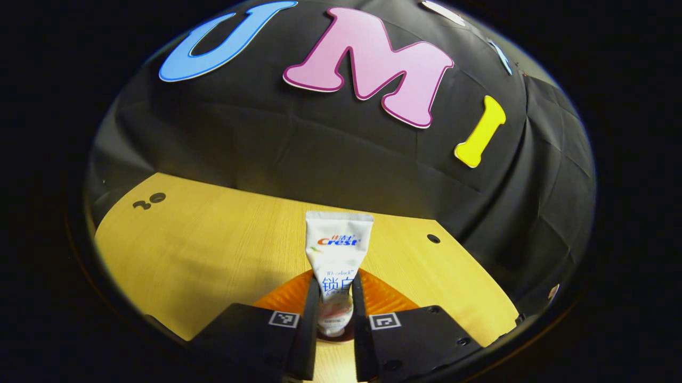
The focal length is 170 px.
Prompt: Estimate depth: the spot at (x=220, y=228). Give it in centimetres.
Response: ~28.0 cm

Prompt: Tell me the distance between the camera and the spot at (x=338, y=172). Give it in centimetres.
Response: ~41.9 cm

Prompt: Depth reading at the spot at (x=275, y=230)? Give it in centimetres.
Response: ~34.1 cm

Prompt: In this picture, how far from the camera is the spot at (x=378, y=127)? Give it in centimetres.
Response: ~35.1 cm

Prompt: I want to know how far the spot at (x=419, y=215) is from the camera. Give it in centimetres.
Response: ~57.4 cm

